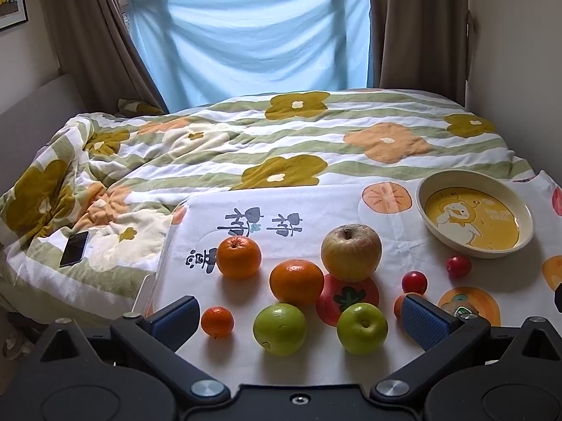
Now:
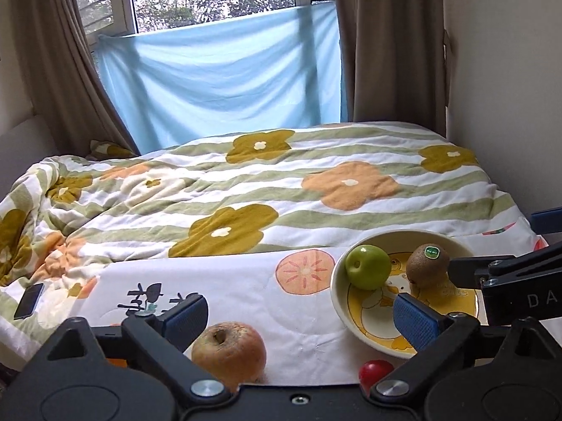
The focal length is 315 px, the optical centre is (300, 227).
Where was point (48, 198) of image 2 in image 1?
[86, 151]
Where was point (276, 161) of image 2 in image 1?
[316, 119]
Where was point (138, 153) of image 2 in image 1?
[167, 111]
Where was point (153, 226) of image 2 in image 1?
[204, 173]
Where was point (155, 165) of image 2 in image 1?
[195, 120]
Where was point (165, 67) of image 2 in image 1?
[199, 30]
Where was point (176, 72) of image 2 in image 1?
[209, 35]
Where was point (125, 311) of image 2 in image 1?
[226, 232]
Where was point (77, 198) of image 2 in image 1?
[116, 151]
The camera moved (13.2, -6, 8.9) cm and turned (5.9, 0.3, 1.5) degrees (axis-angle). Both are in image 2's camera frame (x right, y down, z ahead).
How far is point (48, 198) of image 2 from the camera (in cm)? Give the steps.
Same point in image 1: (86, 151)
Lens distortion: too large to triangulate
Depth by eye ≈ 92.8 cm
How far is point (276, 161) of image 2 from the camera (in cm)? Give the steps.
Same point in image 1: (316, 119)
Lens distortion: small
With the camera's turn undone = (316, 119) rotated by (-5.9, -0.3, -1.5) degrees = (312, 154)
Disparity in x = 312 − 276 = 36 px
Pixels from centre = 312 − 300 = 12 px
Depth = (focal length × move right − pixels from centre × move ahead) ÷ disparity = (315 × 13.2 − 12 × 8.9) ÷ 36 = (4158 − 106.8) ÷ 36 = 4051.2 ÷ 36 = 112.5 cm
